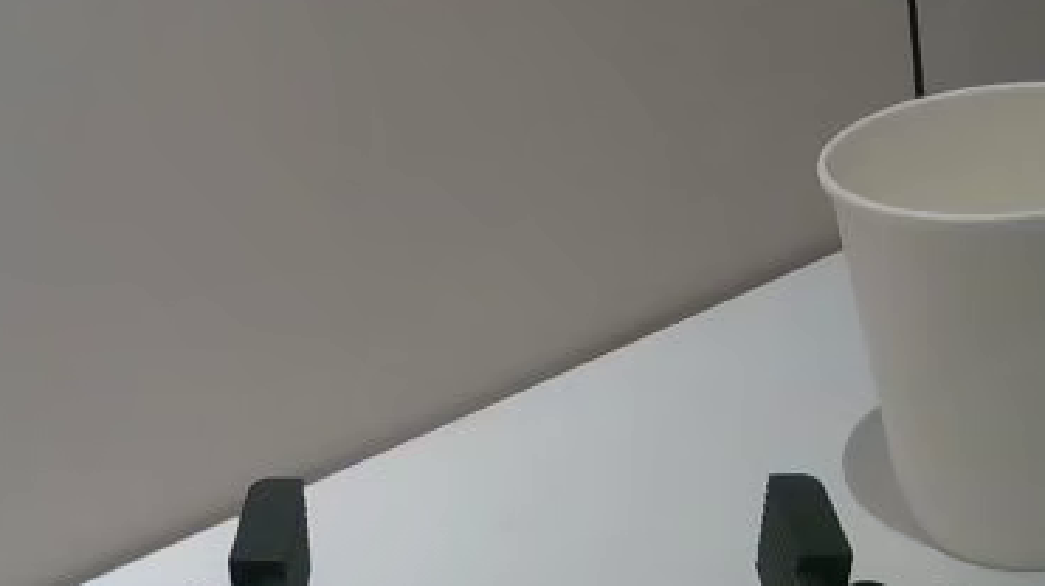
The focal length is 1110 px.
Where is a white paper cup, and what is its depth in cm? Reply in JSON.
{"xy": [1006, 325], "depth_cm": 26.0}
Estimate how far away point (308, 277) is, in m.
0.401
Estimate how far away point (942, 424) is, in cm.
28.5
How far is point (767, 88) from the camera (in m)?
0.456
